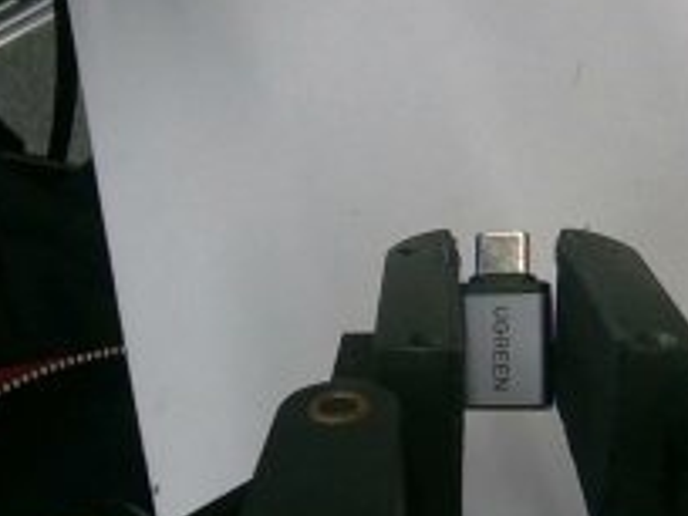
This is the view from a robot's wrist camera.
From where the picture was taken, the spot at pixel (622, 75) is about 6.4 inches away.
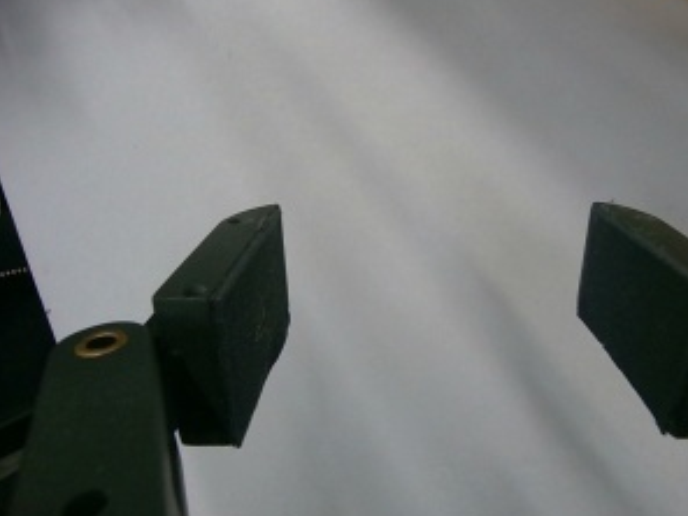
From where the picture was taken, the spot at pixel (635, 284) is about 3.3 inches away.
